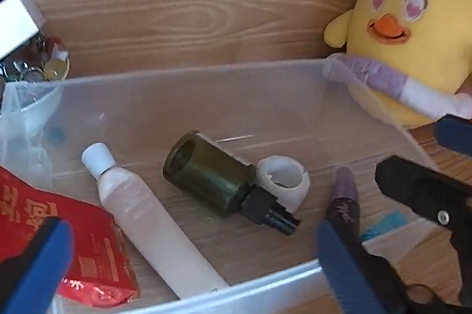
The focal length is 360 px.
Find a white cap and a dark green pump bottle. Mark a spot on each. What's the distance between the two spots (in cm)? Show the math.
White cap: pixel (99, 160), depth ≈ 24.1 cm
Dark green pump bottle: pixel (199, 168), depth ≈ 22.0 cm
Offset in the image plane ≈ 6.9 cm
Depth offset = 24.1 − 22.0 = 2.1 cm
Straight-line distance = √(offset in the image plane² + depth offset²) = √(6.9² + 2.1²) = 7.2 cm
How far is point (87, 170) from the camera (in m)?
0.249
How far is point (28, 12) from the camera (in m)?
0.225
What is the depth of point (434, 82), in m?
0.263
